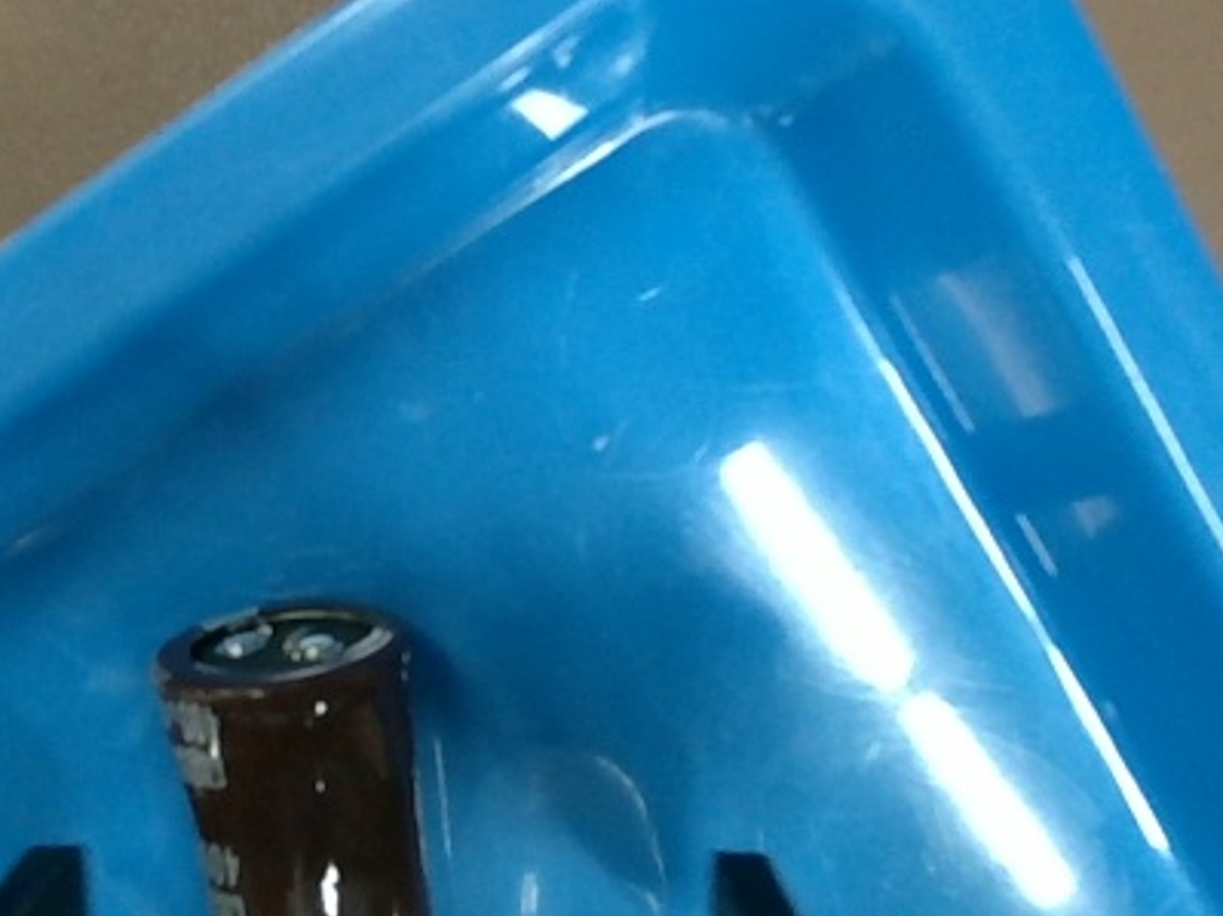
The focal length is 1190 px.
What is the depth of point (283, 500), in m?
0.15
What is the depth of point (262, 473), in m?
0.15
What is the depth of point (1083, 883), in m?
0.16
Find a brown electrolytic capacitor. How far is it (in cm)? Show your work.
Location: (308, 880)
Edge pixels: (214, 901), (424, 879)
Size in pixels = √((424 - 214)² + (901 - 879)²) = 211 px
Actual size ≈ 2.4 cm
Distance = focal length · actual size / size in pixels = 1190 · 2.4 / 211 = 13.5 cm
